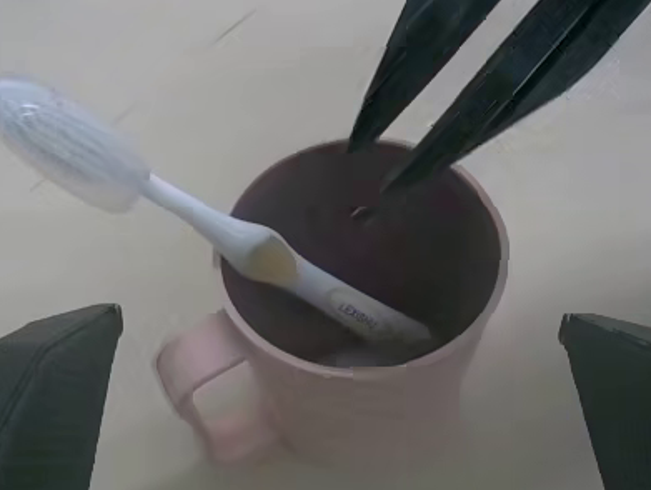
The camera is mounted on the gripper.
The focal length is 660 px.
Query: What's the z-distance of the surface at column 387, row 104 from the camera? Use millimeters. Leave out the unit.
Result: 139
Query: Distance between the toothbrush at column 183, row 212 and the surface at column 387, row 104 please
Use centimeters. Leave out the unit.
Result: 7.1
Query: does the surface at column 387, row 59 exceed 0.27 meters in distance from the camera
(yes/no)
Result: no
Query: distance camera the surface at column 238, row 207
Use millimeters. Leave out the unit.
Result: 201
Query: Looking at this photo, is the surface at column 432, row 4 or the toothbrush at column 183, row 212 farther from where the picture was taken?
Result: toothbrush at column 183, row 212
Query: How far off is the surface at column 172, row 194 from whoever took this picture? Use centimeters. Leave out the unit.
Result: 18.3
